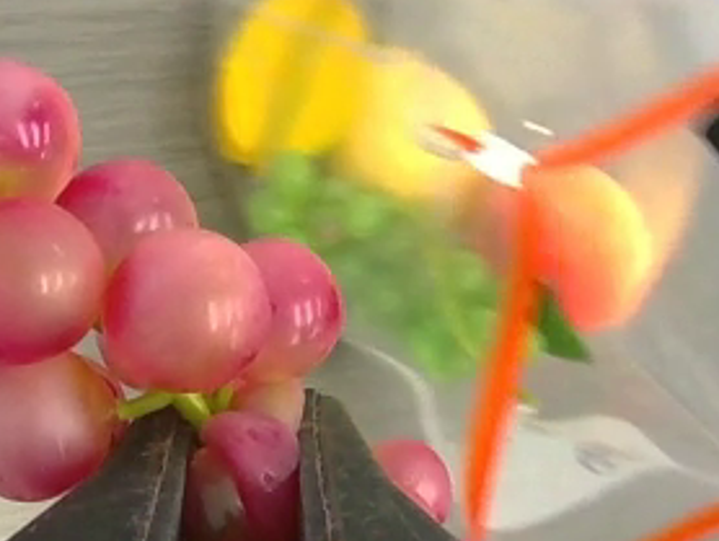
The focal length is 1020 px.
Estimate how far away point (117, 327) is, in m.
0.108
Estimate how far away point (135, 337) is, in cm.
10.8
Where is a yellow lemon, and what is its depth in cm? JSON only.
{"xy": [296, 63], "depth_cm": 42.0}
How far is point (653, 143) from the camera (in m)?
0.280
